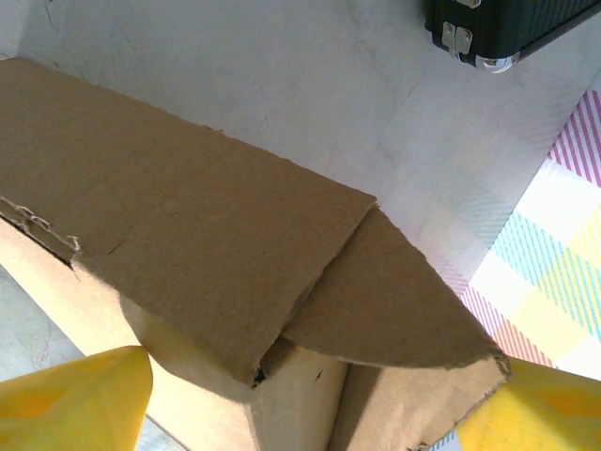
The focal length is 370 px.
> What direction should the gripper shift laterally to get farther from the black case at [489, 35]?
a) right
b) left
b
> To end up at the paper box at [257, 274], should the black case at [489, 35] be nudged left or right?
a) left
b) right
a
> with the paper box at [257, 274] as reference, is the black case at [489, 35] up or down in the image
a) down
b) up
b
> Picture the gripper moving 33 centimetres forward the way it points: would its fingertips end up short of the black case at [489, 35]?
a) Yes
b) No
b
